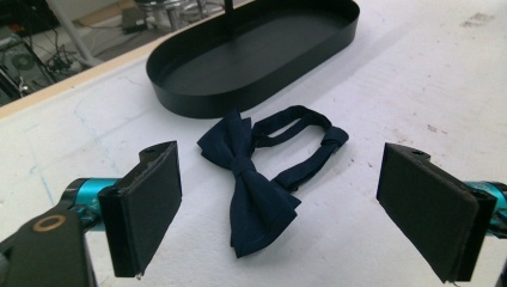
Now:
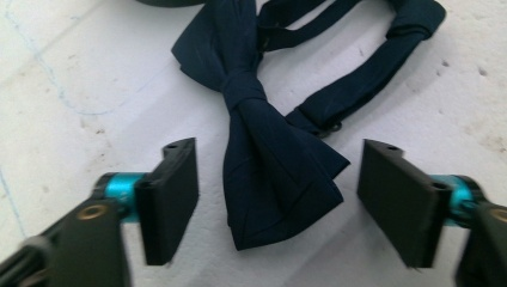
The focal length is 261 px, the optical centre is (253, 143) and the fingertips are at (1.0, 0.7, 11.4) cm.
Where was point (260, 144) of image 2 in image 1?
[254, 193]
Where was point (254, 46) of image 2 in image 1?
[250, 143]
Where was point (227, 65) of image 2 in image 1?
[235, 152]
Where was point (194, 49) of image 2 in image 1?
[213, 143]
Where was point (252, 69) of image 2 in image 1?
[249, 155]
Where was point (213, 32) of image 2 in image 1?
[225, 135]
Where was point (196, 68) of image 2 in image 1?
[214, 153]
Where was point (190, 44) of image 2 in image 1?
[210, 140]
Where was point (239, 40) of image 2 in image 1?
[242, 139]
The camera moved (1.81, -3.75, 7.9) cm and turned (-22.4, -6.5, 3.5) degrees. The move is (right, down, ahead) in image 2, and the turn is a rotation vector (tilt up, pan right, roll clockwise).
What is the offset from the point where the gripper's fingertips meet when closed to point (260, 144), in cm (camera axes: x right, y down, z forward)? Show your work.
Match in image 1: (254, 193)
Lens distortion: small
Without the rotation = (254, 193) rotated by (22.4, 6.5, -3.5) degrees = (284, 88)
Shift in y = 88 - 144 = -56 px
Pixels from centre = 88 - 143 = -55 px
Depth = (focal length * move down - pixels from centre * move ahead) / shift = (261 * (-3.75) - (-55) * 7.9) / (-56) = (-978.75 - (-434.5)) / (-56) = -544.25 / (-56) = 9.7 cm
Right of the camera = (x - centre x) * depth / focal length = (260 - 253) * 9.7 / 261 = 0.3 cm
Down from the camera = (y - centre y) * depth / focal length = (144 - 143) * 9.7 / 261 = 0.0 cm
From the fingertips = (right, down, depth) - fingertips = (0.3, 0.0, 9.7) - (1.0, 0.7, 11.4) = (-0.7, -0.7, -1.7) cm
Would closing now pinch that exact spot? maybe
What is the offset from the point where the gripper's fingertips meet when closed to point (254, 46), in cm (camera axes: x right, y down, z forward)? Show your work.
Match in image 1: (250, 143)
Lens distortion: small
Without the rotation = (250, 143) rotated by (22.4, 6.5, -3.5) degrees = (278, 34)
Shift in x = 278 - 254 = 24 px
Pixels from centre = 278 - 253 = 25 px
Depth = (focal length * move right - pixels from centre * move ahead) / shift = (261 * 1.81 - 25 * 7.9) / 24 = (472.41 - 197.5) / 24 = 274.91 / 24 = 11.5 cm
Right of the camera = (x - centre x) * depth / focal length = (254 - 253) * 11.5 / 261 = 0.0 cm
Down from the camera = (y - centre y) * depth / focal length = (46 - 143) * 11.5 / 261 = -4.3 cm
From the fingertips = (right, down, depth) - fingertips = (0.0, -4.3, 11.5) - (1.0, 0.7, 11.4) = (-1.0, -5.0, 0.1) cm
Would closing now pinch that exact spot? no
